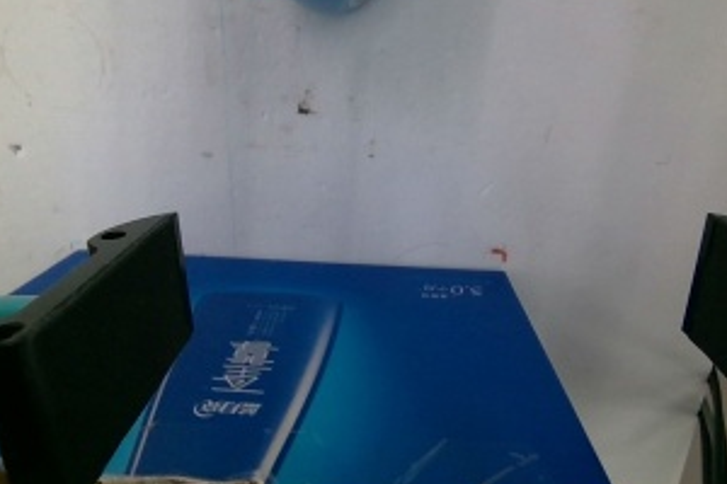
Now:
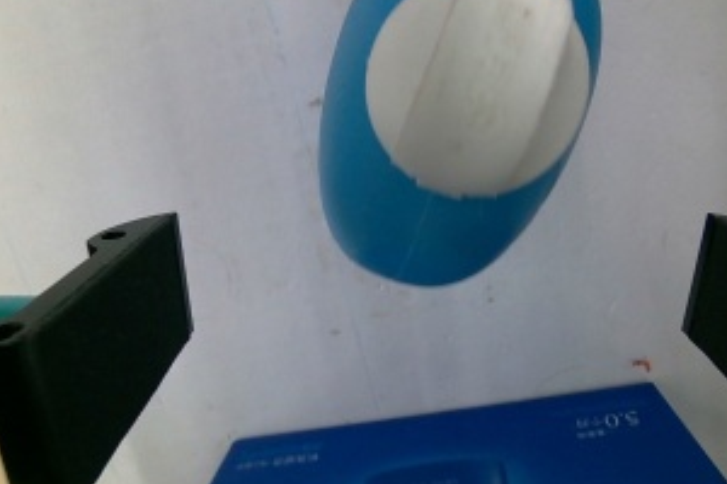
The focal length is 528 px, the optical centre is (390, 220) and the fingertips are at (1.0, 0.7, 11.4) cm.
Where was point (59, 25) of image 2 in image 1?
out of view
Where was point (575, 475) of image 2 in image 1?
[408, 320]
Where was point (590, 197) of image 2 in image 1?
[488, 72]
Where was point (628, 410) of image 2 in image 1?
[475, 285]
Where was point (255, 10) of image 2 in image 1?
out of view
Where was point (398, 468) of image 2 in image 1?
[240, 291]
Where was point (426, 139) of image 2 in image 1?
out of view
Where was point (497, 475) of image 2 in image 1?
[334, 310]
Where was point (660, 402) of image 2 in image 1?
[507, 288]
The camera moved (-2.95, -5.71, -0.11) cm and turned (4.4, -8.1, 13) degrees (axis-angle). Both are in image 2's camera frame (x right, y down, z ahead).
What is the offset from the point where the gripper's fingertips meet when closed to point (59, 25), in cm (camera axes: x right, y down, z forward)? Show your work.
In image 1: out of view, so can't triangulate
Depth by eye ≈ 26.1 cm
Right of the camera ≈ -16.6 cm
Down from the camera ≈ -9.8 cm
From the fingertips = (right, down, depth) - fingertips = (-16.6, -9.8, 26.1) - (1.0, 0.7, 11.4) = (-17.6, -10.5, 14.7) cm
Is that point where the fingertips would close? no
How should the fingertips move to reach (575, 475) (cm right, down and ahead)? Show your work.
In image 1: (408, 320)
Lens distortion: small
Corrected for the turn = (408, 320) rotated by (-4.4, 8.1, -13) degrees = (512, 349)
Parallax in y = 349 - 475 = -126 px
Pixels from centre = 349 - 220 = 129 px
Depth = (focal length · move down - pixels from centre · move ahead) / parallax = (528 · (-5.71) - 129 · (-0.11)) / (-126) = (-3014.88 - (-14.19)) / (-126) = -3000.69 / (-126) = 23.8 cm
Right of the camera = (x - centre x) · depth / focal length = (575 - 390) · 23.8 / 528 = 8.3 cm
Down from the camera = (y - centre y) · depth / focal length = (475 - 220) · 23.8 / 528 = 11.5 cm
From the fingertips = (right, down, depth) - fingertips = (8.3, 11.5, 23.8) - (1.0, 0.7, 11.4) = (7.3, 10.8, 12.4) cm
Is that point where the fingertips would close? no
